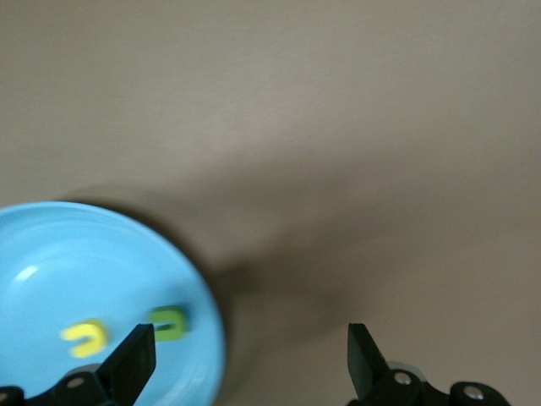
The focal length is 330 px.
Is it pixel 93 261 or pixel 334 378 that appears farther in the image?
pixel 334 378

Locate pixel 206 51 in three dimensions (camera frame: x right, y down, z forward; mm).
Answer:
(-42, -99, 208)

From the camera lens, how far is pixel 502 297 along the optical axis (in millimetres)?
249

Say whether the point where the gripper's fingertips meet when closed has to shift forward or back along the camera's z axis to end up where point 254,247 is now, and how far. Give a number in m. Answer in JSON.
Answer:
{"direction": "forward", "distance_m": 0.067}

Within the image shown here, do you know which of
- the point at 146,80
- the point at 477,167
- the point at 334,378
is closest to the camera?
the point at 146,80

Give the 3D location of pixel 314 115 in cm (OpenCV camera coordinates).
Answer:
(2.7, -6.1, 21.9)

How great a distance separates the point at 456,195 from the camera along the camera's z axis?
23.3 cm

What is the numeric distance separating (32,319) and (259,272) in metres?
0.163

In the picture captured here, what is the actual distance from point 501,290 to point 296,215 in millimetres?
170

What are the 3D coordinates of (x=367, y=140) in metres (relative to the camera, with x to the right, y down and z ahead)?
(0.064, -0.045, 0.223)

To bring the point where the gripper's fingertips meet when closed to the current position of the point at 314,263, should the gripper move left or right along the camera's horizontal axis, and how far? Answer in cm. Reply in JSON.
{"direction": "right", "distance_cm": 4.0}

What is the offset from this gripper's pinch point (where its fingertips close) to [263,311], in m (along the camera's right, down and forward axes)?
(0.003, 0.015, 0.076)

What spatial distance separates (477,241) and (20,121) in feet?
1.066

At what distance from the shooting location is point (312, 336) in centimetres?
24.6

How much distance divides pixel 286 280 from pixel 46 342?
176 mm

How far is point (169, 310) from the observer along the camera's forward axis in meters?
0.226

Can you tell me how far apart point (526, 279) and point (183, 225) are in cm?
26.0

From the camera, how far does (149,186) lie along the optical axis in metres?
0.220

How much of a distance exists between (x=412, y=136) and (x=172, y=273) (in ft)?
0.622

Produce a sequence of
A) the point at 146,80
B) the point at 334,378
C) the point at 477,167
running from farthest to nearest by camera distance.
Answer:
the point at 334,378, the point at 477,167, the point at 146,80

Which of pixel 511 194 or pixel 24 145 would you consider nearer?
pixel 24 145

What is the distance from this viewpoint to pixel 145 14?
202 mm

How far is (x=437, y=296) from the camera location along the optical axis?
0.246 m

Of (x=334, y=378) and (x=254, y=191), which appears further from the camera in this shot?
(x=334, y=378)

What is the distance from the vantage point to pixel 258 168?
0.730 ft

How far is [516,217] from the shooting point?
9.41 inches

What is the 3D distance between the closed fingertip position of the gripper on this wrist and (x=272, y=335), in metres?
0.087
